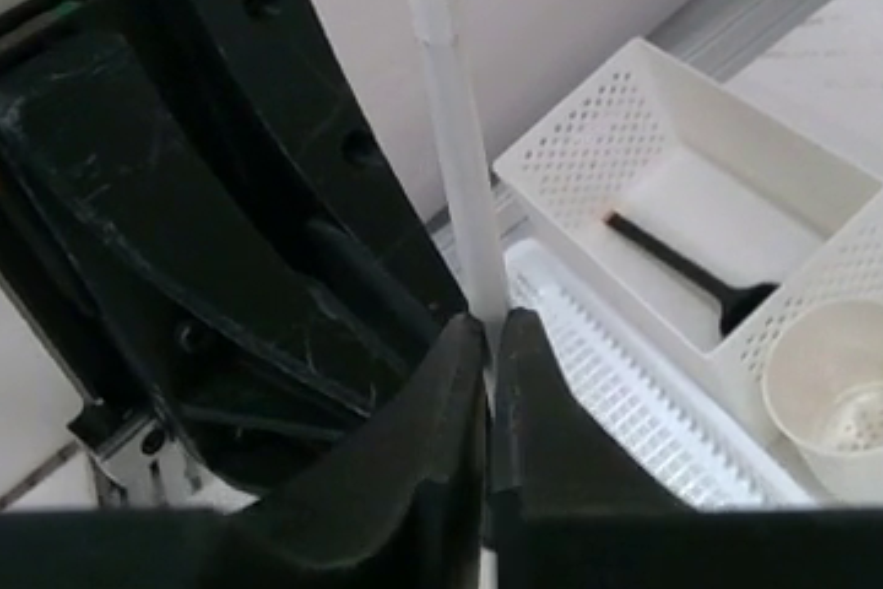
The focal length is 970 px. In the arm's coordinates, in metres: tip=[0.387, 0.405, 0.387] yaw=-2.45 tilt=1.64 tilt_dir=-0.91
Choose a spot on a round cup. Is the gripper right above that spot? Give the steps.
Round cup: at (852, 379)
Where the gripper would land: below the picture
Gap right in the picture ≈ 0.036 m
Gap up in the picture ≈ 0.175 m
Picture right, in the arm's axes = (cos(yaw), sin(yaw)) = (cos(-2.45), sin(-2.45)) = (-0.770, -0.638)
Picture up, in the arm's axes = (-sin(yaw), cos(yaw)) = (0.638, -0.770)
Move = gap right × picture right + gap up × picture up = 0.036 × (-0.770, -0.638) + 0.175 × (0.638, -0.770) = (0.084, -0.158) m
Goal = tip + move = (0.387, 0.405) + (0.084, -0.158) = (0.471, 0.247) m
Distance to move = √(0.084² + (-0.158)²) = 0.179 m
Lined up (within 0.02 m)? 0.179 ≥ 0.02, so no
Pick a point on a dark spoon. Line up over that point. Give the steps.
Dark spoon: at (727, 293)
Where the gripper would land: below the picture
Gap right in the picture ≈ -0.019 m
Gap up in the picture ≈ 0.260 m
Picture right, in the arm's axes = (cos(yaw), sin(yaw)) = (cos(-2.45), sin(-2.45)) = (-0.770, -0.638)
Picture up, in the arm's axes = (-sin(yaw), cos(yaw)) = (0.638, -0.770)
Move = gap right × picture right + gap up × picture up = -0.019 × (-0.770, -0.638) + 0.260 × (0.638, -0.770) = (0.181, -0.188) m
Goal = tip + move = (0.387, 0.405) + (0.181, -0.188) = (0.568, 0.217) m
Distance to move = √(0.181² + (-0.188)²) = 0.261 m
Already lined up (within 0.02 m)? 0.261 ≥ 0.02, so no
